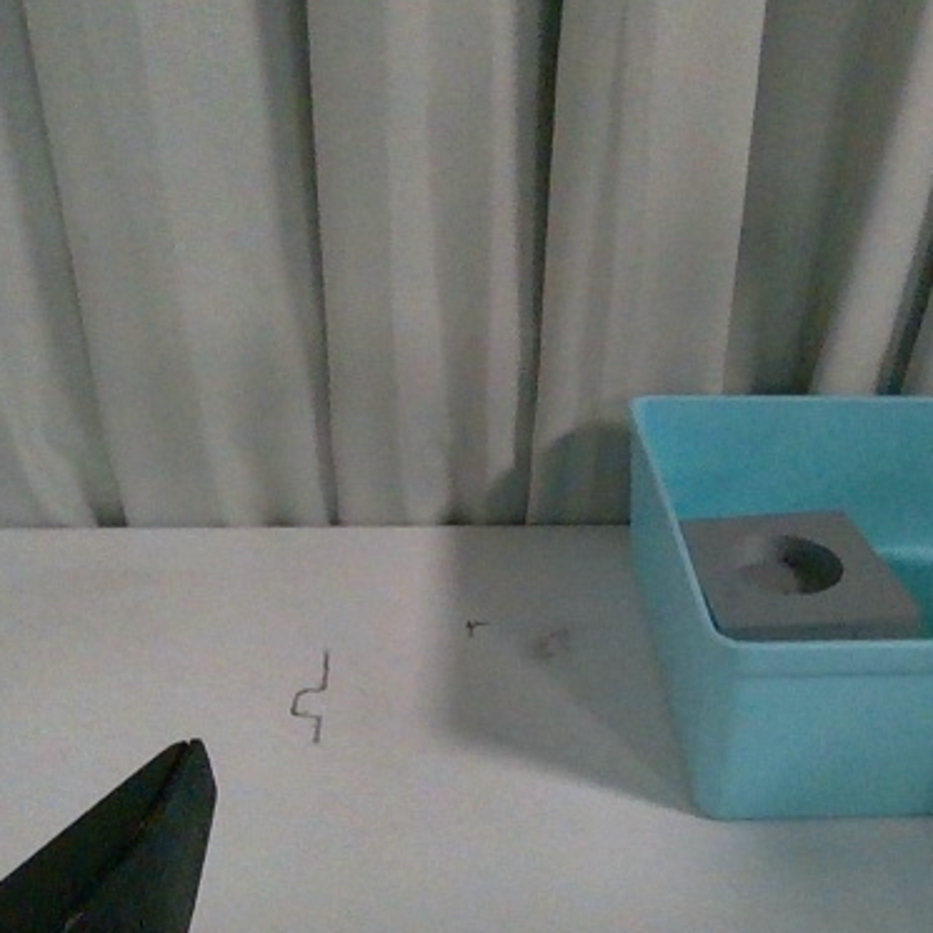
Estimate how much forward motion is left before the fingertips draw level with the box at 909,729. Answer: Something like 9.2 in.
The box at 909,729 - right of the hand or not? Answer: yes
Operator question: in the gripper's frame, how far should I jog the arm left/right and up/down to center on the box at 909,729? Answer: It's 6.1 in to the right and 7.8 in down in the gripper's frame.
